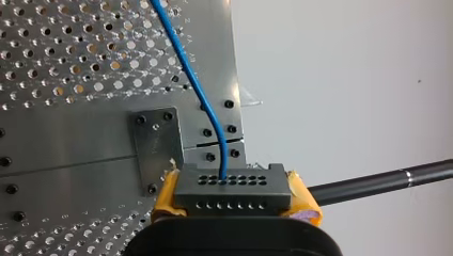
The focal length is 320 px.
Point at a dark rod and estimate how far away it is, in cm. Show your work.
Location: (354, 189)
Edges: (380, 173), (384, 193)
Apparent span = sqrt((384 - 380)^2 + (193 - 173)^2) = 20 px
Actual span: about 3.0 cm
Depth = focal length * actual span / apparent span = 320 * 3.0 / 20 = 48.0 cm
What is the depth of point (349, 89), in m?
0.44
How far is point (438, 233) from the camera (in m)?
0.51
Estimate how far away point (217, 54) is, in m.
0.37
